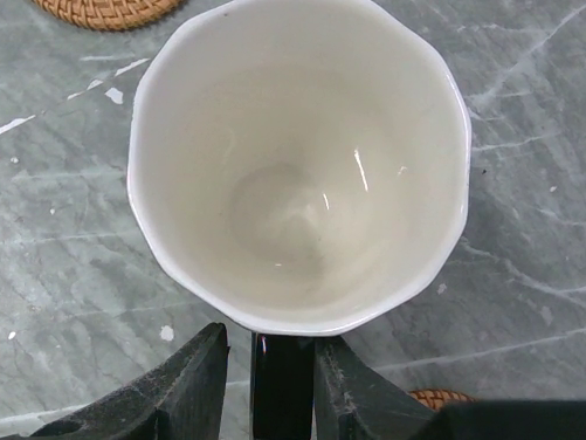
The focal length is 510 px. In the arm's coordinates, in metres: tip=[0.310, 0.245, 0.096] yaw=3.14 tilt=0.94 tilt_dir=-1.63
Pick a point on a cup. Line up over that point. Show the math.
Cup: pixel (318, 135)
Spot straight below the gripper: (269, 337)
Offset right in the picture ≈ 0.016 m
Offset up in the picture ≈ 0.065 m
Picture right, in the arm's axes = (cos(yaw), sin(yaw)) = (cos(3.14), sin(3.14)) = (-1.000, 0.002)
Picture up, in the arm's axes = (-sin(yaw), cos(yaw)) = (-0.002, -1.000)
Move = offset right * picture right + offset up * picture up = 0.016 * (-1.000, 0.002) + 0.065 * (-0.002, -1.000) = (-0.016, -0.065) m
Target = tip + move = (0.310, 0.245) + (-0.016, -0.065) = (0.294, 0.180) m
Length of the move = sqrt((-0.016)^2 + (-0.065)^2) = 0.067 m
Lined up before moving (within 0.02 m)? 0.067 >= 0.02, so no
